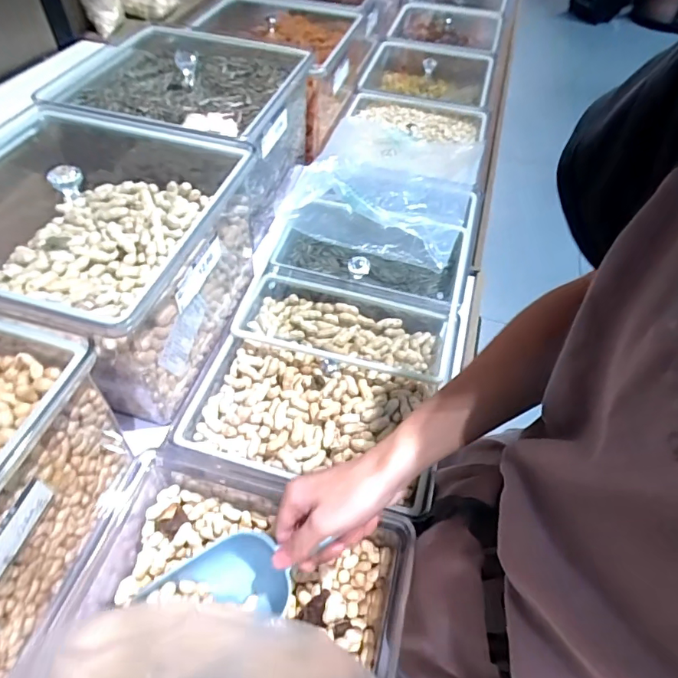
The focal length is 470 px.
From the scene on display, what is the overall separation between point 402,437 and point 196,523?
277mm

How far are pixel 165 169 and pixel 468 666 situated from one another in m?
0.637

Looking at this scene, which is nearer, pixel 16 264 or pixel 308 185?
pixel 16 264

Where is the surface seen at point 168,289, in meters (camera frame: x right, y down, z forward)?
(-0.167, -0.049, 0.461)

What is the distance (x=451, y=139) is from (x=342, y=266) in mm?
432

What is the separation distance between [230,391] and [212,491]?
4.86 inches

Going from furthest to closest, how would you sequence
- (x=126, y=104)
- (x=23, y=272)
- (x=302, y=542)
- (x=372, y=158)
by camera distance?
(x=372, y=158), (x=126, y=104), (x=23, y=272), (x=302, y=542)

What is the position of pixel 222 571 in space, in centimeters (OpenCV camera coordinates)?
(-11.0, 22.0, 44.5)

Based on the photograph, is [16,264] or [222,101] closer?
[16,264]

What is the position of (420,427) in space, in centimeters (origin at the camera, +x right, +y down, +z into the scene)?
(6.8, 7.4, 39.5)

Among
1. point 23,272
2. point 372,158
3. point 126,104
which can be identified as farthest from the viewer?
point 372,158

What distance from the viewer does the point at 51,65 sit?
751 mm

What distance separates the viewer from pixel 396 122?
3.372 feet

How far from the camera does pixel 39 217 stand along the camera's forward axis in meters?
0.620

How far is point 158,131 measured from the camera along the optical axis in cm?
56.9

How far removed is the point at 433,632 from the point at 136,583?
32.0 centimetres

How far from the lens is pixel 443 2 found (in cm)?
145.2

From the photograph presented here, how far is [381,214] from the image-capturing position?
71.0cm

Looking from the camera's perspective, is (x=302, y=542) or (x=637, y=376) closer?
(x=637, y=376)

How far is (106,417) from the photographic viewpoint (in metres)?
0.432

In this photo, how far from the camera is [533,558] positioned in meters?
0.268

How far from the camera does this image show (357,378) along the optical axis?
2.027ft

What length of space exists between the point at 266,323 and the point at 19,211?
1.130 ft
